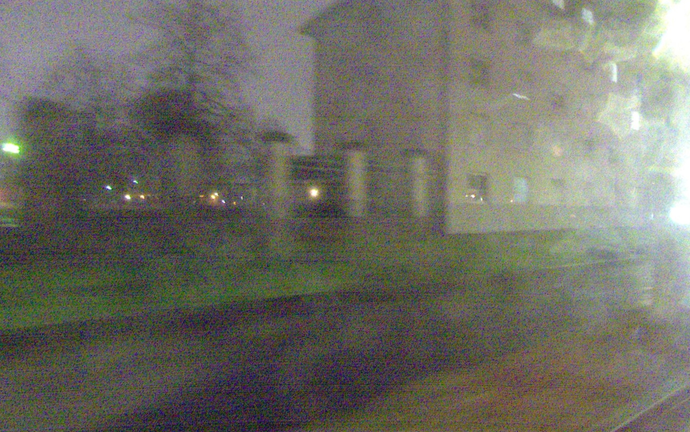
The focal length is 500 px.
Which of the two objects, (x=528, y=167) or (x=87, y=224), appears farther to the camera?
(x=528, y=167)

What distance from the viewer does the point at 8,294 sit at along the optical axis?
709 cm

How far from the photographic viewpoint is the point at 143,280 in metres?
8.47

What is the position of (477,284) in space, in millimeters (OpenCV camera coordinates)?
(2382, 1186, 9017)

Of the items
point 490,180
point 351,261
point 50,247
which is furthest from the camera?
point 490,180

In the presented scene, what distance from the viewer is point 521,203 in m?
26.1

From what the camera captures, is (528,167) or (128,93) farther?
(128,93)

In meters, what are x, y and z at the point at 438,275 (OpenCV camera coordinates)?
(1.81, 1.09, 9.66)

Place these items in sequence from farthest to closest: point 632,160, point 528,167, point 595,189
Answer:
point 632,160
point 595,189
point 528,167

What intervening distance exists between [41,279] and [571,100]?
94.5 ft

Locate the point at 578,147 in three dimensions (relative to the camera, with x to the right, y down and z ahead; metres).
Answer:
(14.02, -3.98, 29.81)

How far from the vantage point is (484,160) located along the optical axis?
2398cm

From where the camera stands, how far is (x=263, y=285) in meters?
8.35

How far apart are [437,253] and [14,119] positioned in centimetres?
1125

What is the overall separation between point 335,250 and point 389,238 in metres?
4.92

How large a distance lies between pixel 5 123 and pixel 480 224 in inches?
741

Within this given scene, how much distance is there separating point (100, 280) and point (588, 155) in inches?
1179

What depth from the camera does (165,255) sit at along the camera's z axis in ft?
39.4

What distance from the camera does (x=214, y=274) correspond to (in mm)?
9254

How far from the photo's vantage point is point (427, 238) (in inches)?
736

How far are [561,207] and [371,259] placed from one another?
20.3 m

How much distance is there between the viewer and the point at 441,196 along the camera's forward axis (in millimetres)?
22770

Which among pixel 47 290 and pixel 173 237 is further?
pixel 173 237
